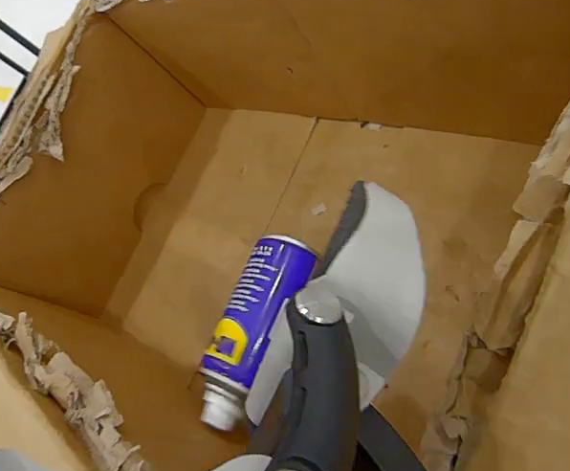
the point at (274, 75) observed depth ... 319 mm.
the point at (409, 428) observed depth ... 272 mm.
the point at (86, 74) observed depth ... 308 mm.
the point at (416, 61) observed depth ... 253 mm.
